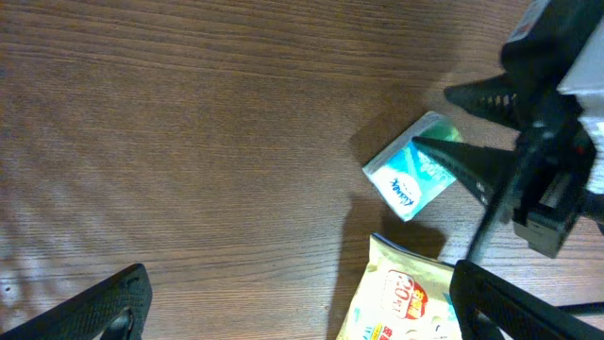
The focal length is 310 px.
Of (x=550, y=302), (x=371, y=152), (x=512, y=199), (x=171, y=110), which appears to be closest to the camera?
(x=512, y=199)

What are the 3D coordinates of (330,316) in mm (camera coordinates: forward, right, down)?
(285, 26, 136)

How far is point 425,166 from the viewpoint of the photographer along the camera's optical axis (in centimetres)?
23.4

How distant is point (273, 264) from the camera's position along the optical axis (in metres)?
0.262

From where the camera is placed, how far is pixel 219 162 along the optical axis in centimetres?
23.5

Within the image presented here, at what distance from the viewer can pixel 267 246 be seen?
10.14 inches

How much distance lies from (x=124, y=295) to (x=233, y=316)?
0.686 ft

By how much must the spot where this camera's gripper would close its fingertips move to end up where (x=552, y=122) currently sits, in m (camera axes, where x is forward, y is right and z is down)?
(0.030, 0.104, -0.054)

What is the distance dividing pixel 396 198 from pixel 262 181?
0.106 meters

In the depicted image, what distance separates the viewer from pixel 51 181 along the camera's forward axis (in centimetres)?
21.7

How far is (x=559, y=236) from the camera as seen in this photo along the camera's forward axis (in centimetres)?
14.6

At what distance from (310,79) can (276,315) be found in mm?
206

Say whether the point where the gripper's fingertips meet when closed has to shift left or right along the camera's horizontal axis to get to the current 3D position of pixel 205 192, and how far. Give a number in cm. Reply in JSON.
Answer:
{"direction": "left", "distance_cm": 7.5}

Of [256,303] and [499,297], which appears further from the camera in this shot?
[256,303]

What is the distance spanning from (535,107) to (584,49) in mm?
24

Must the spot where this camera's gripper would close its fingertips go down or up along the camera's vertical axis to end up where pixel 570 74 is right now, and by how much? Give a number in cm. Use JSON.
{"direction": "up", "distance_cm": 6.7}

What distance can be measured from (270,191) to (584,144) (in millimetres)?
192

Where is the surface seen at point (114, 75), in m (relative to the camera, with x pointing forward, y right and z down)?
(0.208, -0.129, -0.066)

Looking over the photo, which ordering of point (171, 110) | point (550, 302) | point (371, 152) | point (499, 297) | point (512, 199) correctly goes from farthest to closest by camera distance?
point (550, 302) → point (371, 152) → point (171, 110) → point (512, 199) → point (499, 297)

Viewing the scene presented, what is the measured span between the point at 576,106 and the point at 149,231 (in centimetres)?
26.4

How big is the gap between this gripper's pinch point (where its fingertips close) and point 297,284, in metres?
0.189

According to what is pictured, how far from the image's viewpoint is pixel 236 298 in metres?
0.264

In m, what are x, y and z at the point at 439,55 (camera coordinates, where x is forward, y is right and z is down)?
(0.246, 0.110, -0.093)

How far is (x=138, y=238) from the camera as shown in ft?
0.777

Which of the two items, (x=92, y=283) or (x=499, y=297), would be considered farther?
(x=92, y=283)

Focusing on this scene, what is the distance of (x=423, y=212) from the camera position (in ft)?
0.909

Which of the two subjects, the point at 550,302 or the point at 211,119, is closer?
the point at 211,119
